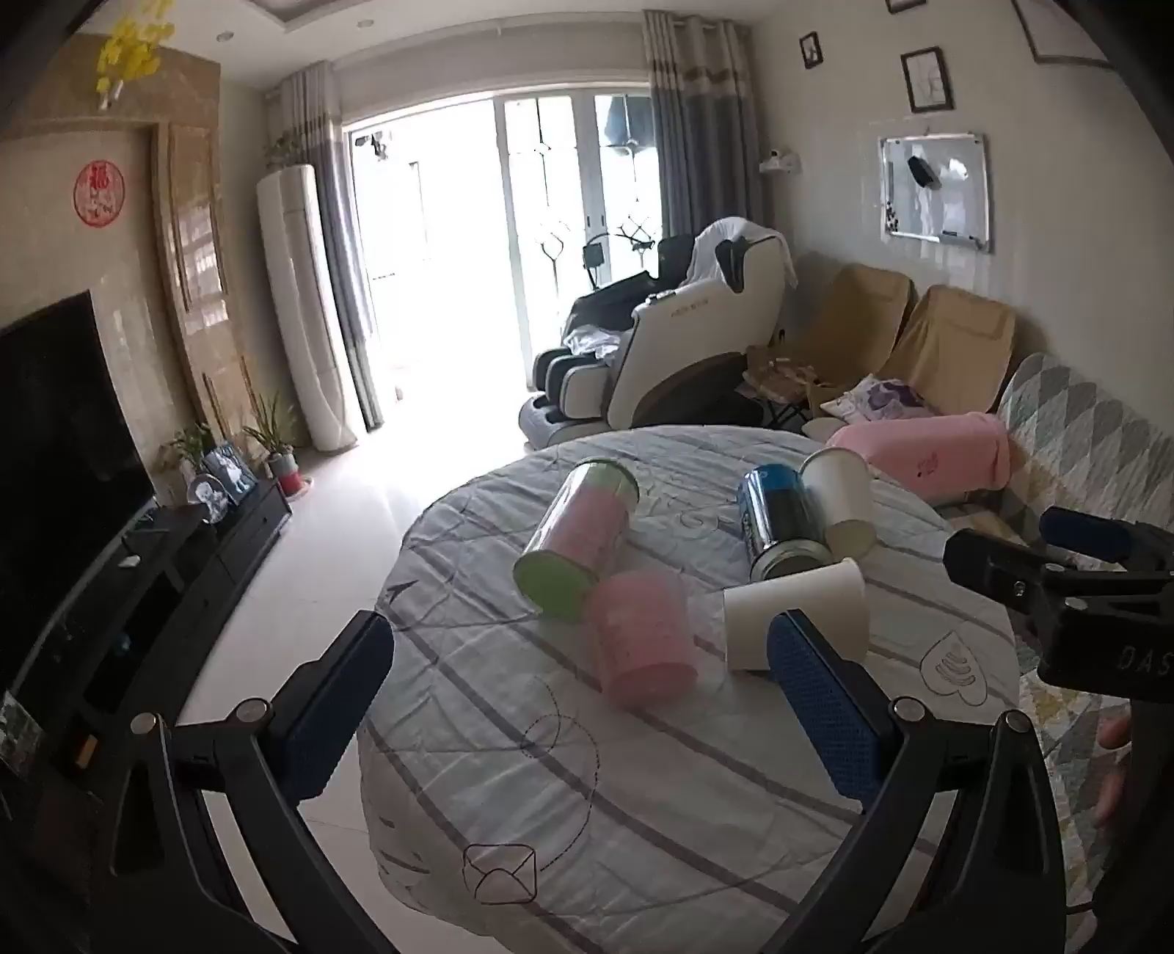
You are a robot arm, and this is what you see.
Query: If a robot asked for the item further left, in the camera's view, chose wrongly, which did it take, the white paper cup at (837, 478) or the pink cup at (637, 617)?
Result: the white paper cup
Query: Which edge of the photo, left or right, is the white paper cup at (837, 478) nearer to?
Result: right
